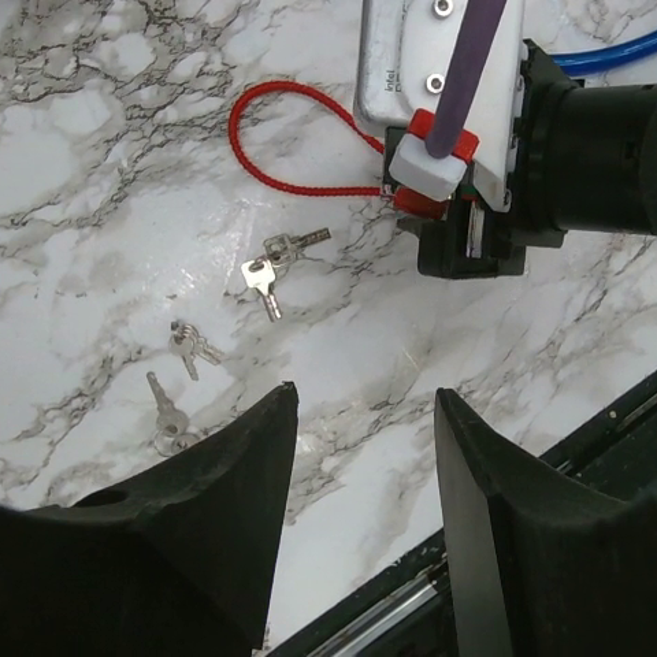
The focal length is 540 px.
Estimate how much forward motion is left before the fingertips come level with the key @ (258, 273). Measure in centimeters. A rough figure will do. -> ~16 centimeters.
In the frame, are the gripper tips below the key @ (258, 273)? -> Yes.
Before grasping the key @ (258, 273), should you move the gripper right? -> No.
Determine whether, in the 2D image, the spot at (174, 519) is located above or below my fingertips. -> Below.
